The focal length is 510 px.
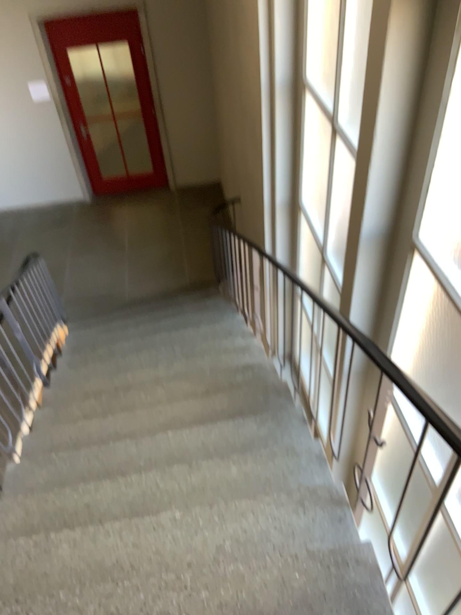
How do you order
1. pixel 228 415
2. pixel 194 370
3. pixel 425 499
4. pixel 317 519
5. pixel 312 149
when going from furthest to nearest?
pixel 194 370
pixel 312 149
pixel 228 415
pixel 425 499
pixel 317 519

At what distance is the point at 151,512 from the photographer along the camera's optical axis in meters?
2.24

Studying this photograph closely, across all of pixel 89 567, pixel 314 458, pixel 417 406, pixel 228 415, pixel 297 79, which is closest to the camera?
pixel 417 406

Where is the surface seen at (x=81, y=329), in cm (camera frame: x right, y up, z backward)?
(-142, -27, -495)

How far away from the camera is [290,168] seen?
140 inches

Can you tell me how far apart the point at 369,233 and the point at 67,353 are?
10.2ft

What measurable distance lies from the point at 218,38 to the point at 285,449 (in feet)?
11.7

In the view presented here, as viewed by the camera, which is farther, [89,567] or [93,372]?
[93,372]

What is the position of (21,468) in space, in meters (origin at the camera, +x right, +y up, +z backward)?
(-1.10, -0.88, -2.71)

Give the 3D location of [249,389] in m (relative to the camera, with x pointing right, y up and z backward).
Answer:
(0.13, -0.56, -3.27)

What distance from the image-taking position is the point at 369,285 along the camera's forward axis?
2.35m

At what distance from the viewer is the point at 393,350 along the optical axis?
2.49m

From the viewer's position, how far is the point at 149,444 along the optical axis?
2.80 m

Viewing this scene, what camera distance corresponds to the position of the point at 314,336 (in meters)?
2.46

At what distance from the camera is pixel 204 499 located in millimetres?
2277

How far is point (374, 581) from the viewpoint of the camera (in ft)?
5.81

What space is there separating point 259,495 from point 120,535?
61cm

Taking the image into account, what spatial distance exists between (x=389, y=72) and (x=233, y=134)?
10.8ft

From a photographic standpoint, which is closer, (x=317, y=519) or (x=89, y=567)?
(x=89, y=567)

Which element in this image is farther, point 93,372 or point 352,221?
point 93,372

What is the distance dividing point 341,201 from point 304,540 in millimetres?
1511

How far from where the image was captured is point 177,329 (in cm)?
462

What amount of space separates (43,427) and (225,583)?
5.70ft
